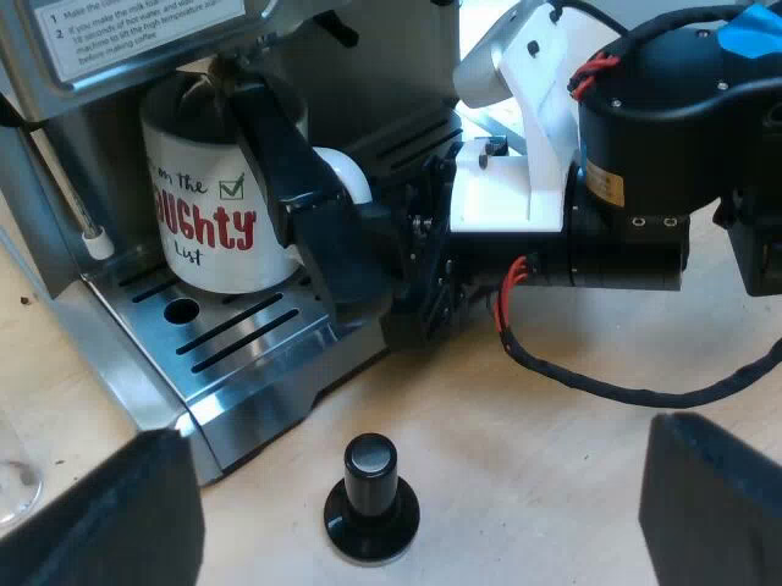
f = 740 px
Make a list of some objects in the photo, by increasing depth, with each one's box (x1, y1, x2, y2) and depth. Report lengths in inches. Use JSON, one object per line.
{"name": "black coffee tamper", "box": [324, 433, 420, 565], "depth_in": 14.4}
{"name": "clear glass cup", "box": [0, 411, 43, 531], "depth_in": 15.0}
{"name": "silver espresso machine", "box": [0, 0, 468, 483], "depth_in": 15.0}

